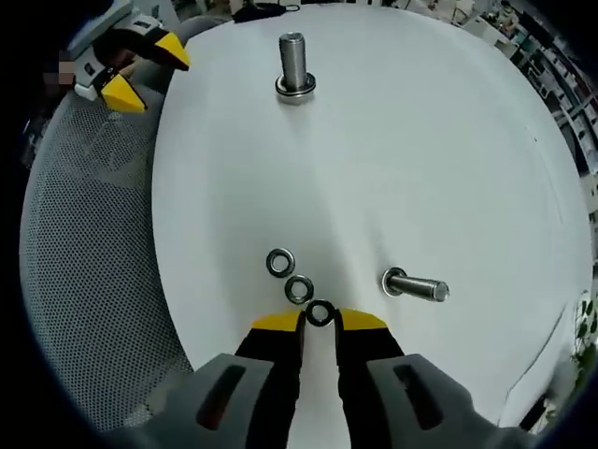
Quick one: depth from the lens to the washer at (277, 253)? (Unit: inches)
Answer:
Depth: 5.1 inches.
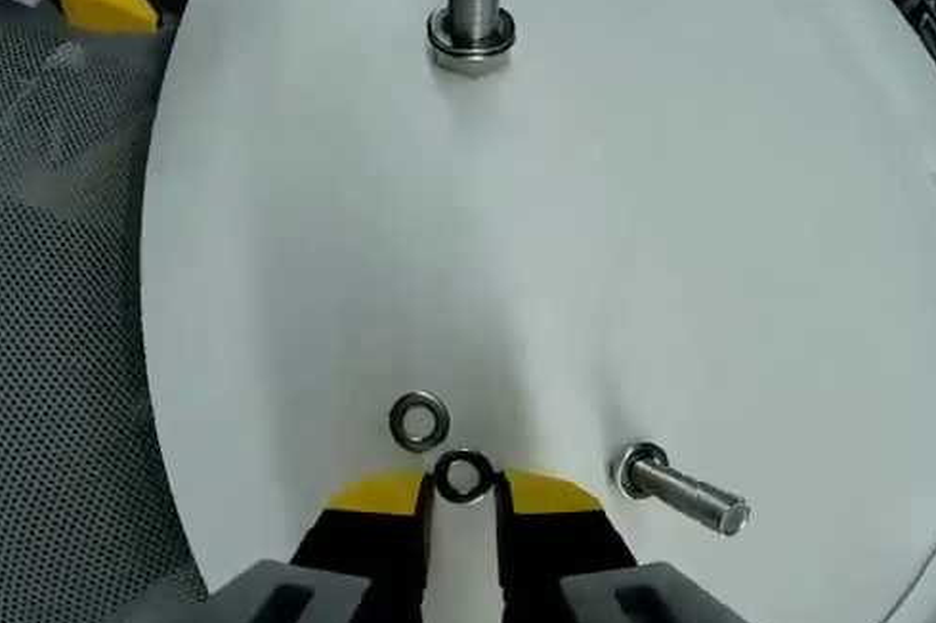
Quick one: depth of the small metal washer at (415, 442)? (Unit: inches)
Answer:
Depth: 4.9 inches.
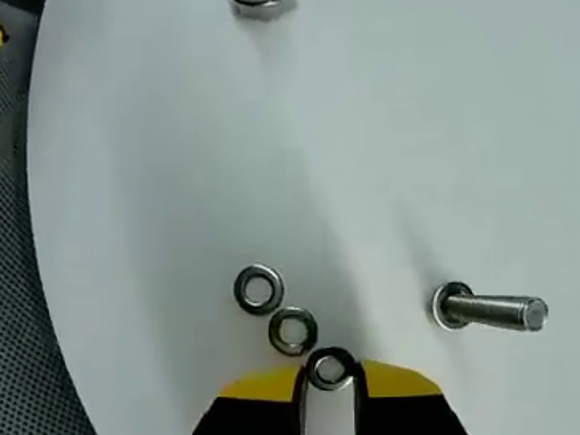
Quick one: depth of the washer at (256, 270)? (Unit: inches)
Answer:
Depth: 5.1 inches.
